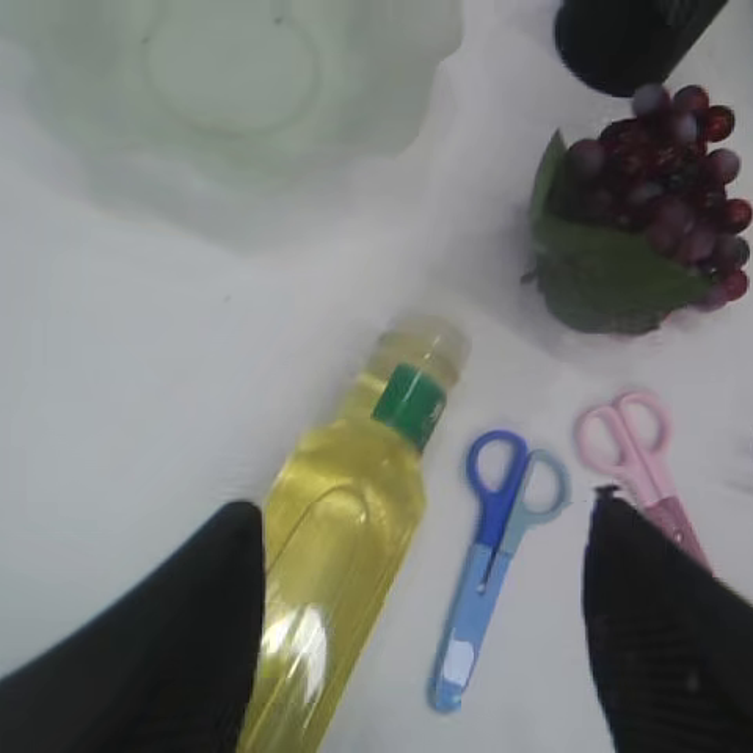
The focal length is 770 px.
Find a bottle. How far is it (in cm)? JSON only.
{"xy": [341, 549], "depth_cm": 28.3}
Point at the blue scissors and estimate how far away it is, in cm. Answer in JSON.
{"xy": [490, 549], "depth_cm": 34.8}
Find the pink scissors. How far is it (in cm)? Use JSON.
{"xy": [639, 461], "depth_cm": 38.0}
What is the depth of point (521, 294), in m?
0.404
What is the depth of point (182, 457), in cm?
33.6
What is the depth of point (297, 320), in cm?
37.0
